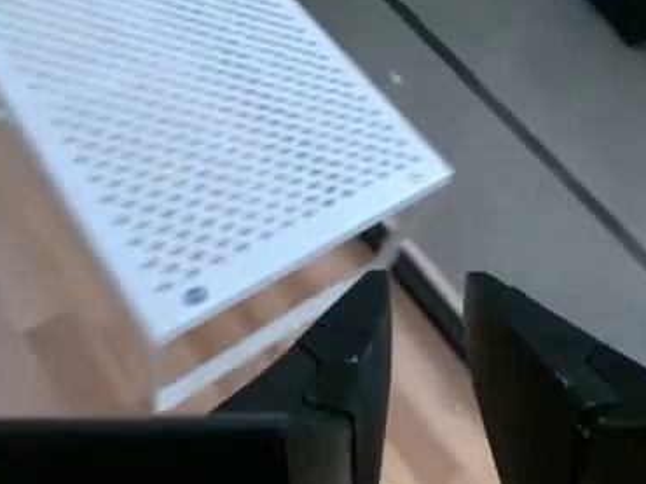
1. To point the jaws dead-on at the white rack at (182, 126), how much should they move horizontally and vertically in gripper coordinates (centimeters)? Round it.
Left by 14cm, then down by 3cm.
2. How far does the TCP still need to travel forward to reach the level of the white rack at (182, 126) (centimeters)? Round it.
Approx. 26cm.
